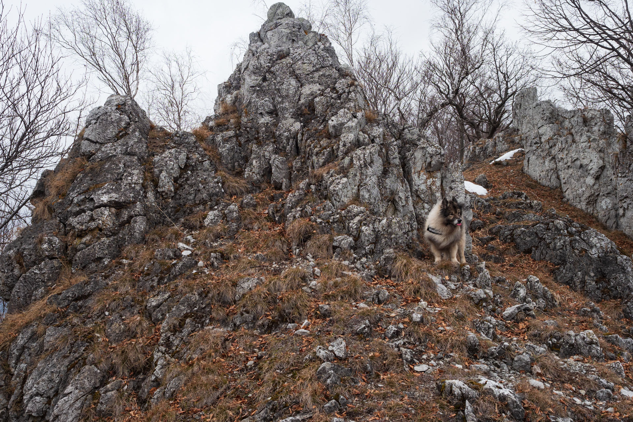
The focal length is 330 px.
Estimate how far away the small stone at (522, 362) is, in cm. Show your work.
Endpoints: (512, 363), (530, 363)
True size: about 26.8 cm
Size in the image = 530 - 512 = 18 px
Distance = focal length * true size / size in the image = 330 * 26.8 / 18 = 491.3 cm
